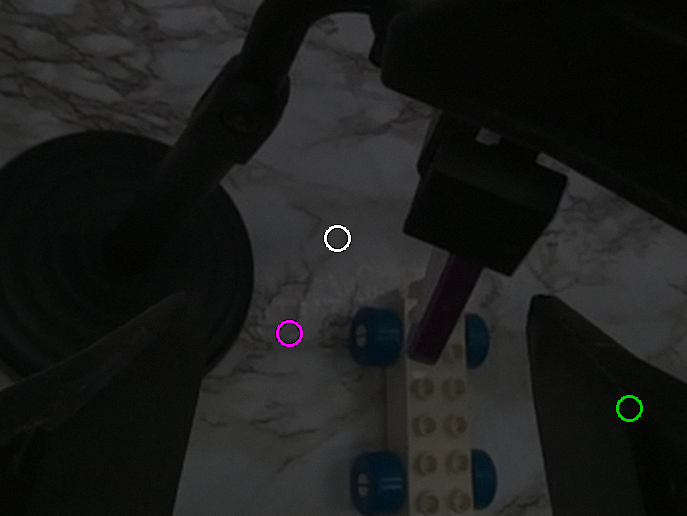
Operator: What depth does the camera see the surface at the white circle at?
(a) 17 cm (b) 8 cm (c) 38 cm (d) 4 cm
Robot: (c) 38 cm
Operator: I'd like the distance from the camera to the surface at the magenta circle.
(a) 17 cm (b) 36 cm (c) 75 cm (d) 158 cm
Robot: (b) 36 cm
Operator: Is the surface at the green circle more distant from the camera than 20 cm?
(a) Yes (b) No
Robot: (b) No
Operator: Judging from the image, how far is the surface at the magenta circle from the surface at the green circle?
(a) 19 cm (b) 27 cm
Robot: (b) 27 cm
